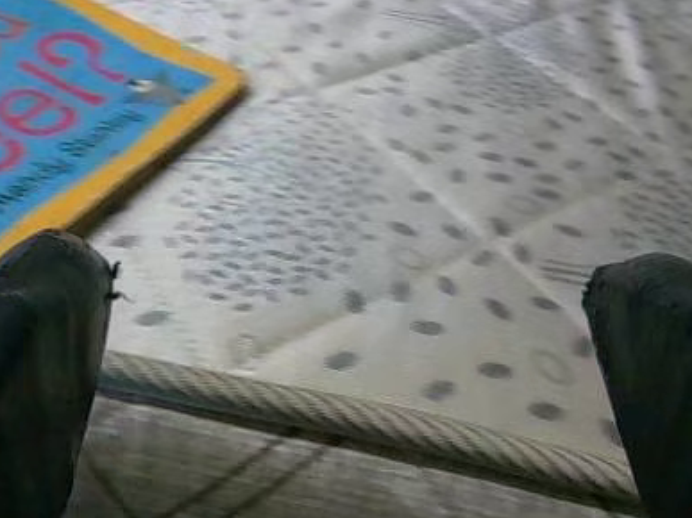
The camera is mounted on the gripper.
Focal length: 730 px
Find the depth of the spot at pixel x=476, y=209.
around 25.9 centimetres
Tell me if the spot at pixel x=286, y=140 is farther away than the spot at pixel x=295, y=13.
no
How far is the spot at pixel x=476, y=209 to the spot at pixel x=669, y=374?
around 17.9 centimetres
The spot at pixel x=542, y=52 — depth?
around 34.2 centimetres
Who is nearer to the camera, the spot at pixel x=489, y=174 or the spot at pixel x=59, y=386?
the spot at pixel x=59, y=386
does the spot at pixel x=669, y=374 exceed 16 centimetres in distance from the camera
no
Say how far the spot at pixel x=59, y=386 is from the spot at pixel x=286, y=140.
around 20.5 centimetres
